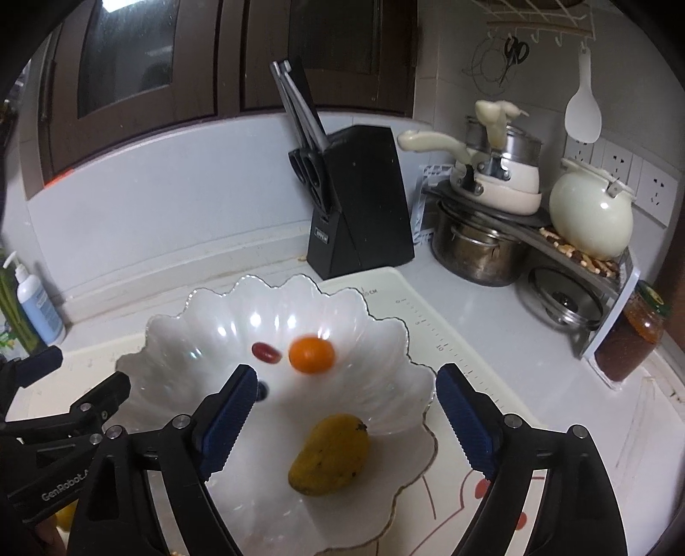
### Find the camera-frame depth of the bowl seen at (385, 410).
21.5cm

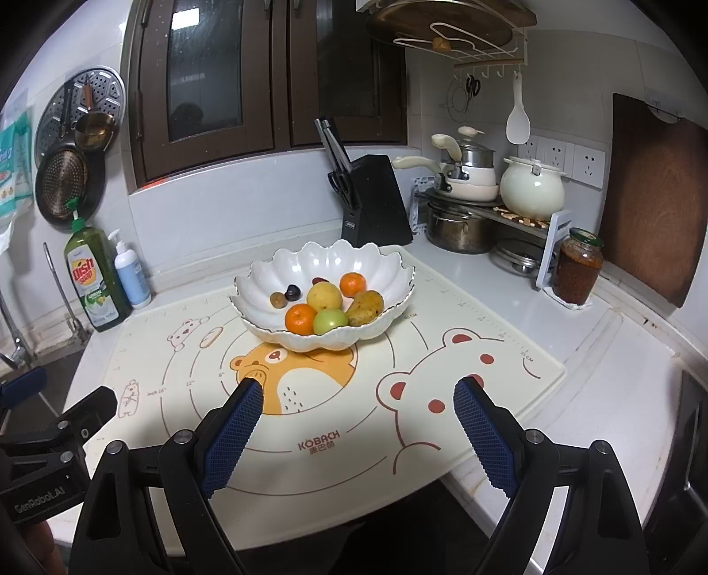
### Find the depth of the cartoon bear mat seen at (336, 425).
27.4cm

